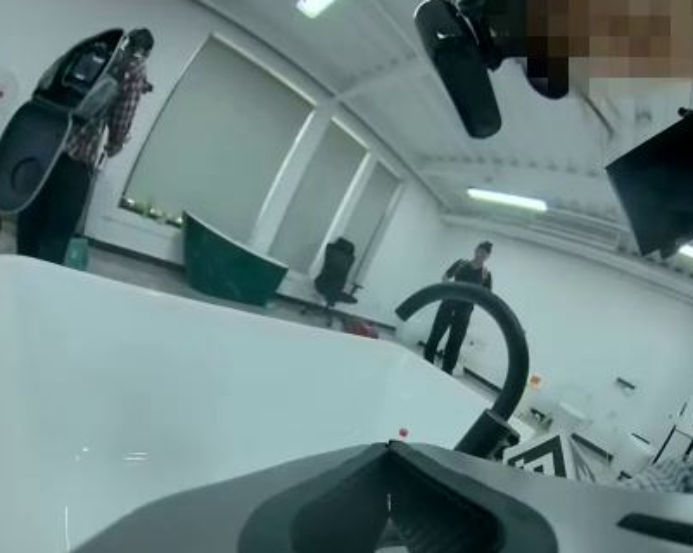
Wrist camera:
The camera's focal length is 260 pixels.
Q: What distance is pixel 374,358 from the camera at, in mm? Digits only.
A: 1197
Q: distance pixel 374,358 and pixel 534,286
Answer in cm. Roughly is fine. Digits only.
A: 392
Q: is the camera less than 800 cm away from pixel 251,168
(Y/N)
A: Y.
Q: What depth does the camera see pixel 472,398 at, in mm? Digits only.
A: 999
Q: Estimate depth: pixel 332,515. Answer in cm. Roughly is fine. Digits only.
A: 6
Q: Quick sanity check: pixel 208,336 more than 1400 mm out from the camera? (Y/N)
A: N.
